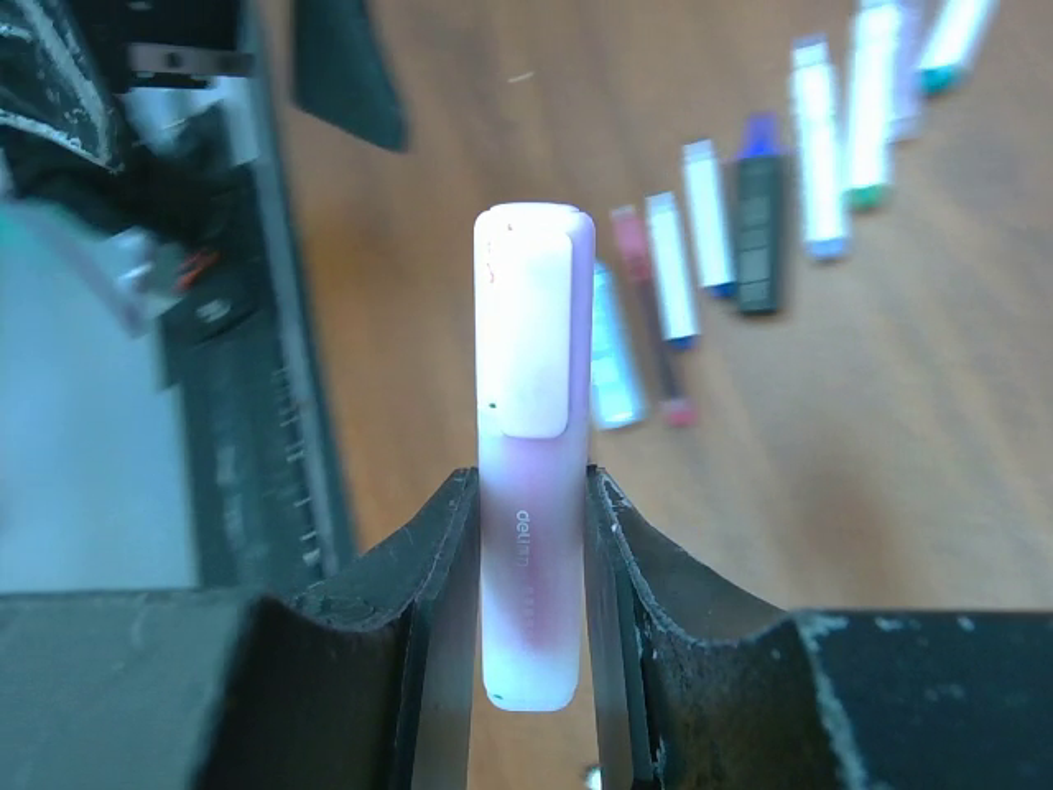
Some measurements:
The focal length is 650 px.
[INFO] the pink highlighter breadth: 0.9 in.
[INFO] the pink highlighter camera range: 4.7 in.
